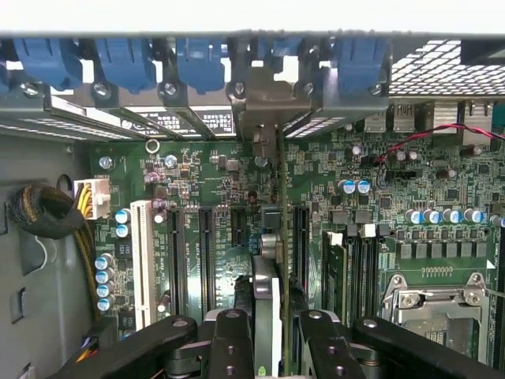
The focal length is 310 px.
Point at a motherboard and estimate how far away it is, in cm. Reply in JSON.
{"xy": [393, 236], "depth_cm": 21.0}
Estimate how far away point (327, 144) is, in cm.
20.4
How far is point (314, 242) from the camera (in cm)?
20.9
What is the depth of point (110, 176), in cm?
20.2
